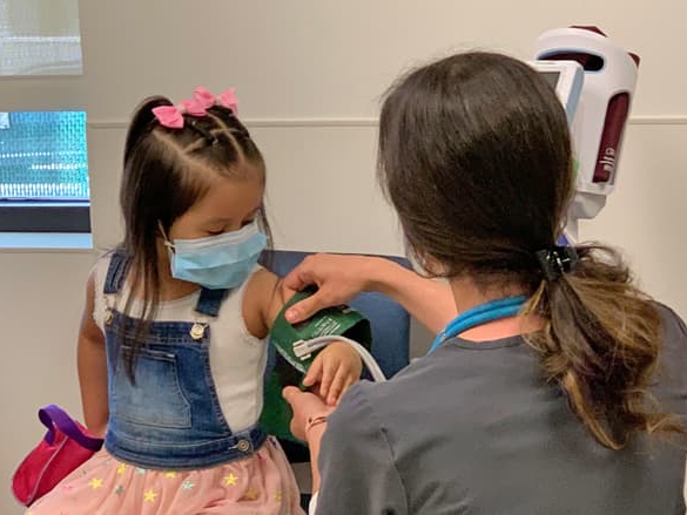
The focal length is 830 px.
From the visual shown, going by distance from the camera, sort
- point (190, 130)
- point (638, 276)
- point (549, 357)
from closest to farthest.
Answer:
point (549, 357) < point (190, 130) < point (638, 276)

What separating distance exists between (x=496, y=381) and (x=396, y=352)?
2.21ft

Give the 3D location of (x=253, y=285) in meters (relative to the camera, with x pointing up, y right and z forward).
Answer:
(-0.04, -0.14, 1.33)

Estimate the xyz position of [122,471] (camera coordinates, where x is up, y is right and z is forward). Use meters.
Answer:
(-0.34, -0.35, 1.32)

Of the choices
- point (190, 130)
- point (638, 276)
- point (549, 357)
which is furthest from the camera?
point (638, 276)

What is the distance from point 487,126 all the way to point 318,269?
0.59 metres

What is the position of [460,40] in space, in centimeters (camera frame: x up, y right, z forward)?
(46, 25, 176)

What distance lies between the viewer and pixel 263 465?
133 centimetres

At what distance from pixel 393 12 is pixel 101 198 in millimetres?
789

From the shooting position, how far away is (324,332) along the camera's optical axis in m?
1.24

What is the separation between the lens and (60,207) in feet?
7.10

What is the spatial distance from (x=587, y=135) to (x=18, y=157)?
1550mm

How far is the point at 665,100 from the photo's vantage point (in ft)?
5.63

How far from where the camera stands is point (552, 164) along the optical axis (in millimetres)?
781

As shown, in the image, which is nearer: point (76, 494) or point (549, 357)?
point (549, 357)

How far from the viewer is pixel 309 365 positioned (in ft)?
4.02

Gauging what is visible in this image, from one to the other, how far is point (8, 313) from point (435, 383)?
5.11 feet

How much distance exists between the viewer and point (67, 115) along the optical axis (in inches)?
84.7

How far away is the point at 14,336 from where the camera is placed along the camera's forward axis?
6.72 ft

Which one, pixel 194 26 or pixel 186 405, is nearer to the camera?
pixel 186 405

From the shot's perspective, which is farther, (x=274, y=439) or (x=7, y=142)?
(x=7, y=142)

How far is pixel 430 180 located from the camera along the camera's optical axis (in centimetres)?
77

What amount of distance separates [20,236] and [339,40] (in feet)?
3.21
